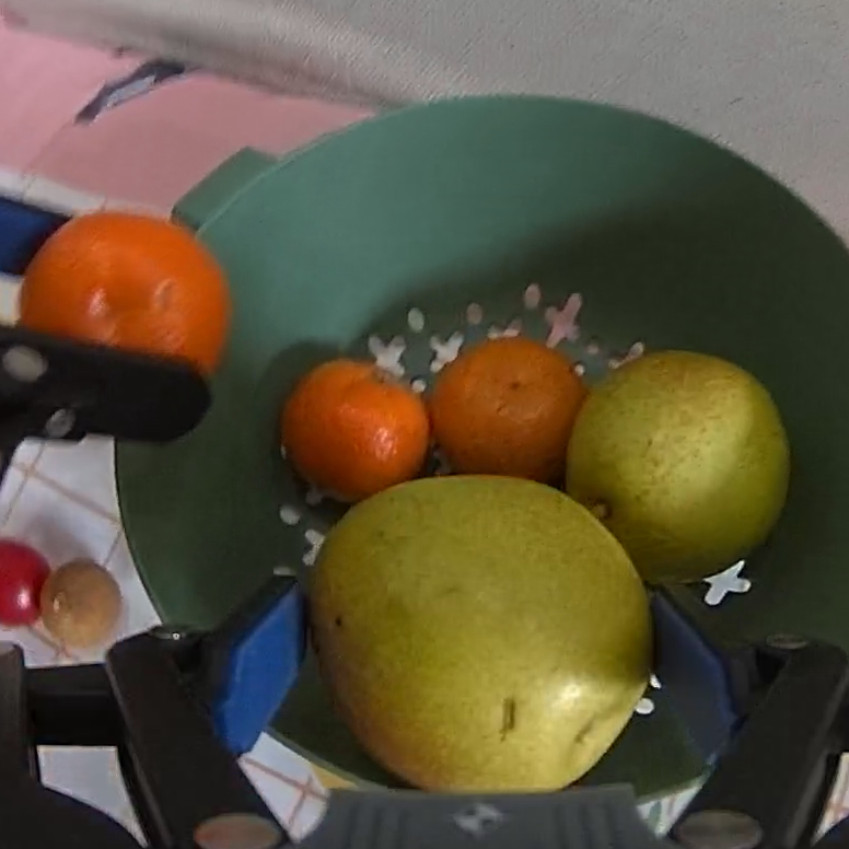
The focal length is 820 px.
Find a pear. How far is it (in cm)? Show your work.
Position in the image: (677, 455)
Edges: (610, 377), (758, 544)
Apparent size = √((758 − 610)² + (544 − 377)²) = 223 px
Physical size ≈ 5.9 cm
Distance from the camera = focal length × physical size ÷ apparent size = 820 × 5.9 ÷ 223 = 21.7 cm
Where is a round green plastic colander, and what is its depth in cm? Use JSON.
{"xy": [434, 229], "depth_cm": 26.1}
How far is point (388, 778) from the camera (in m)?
0.130
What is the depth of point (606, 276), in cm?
27.1
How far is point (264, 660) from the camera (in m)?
0.109
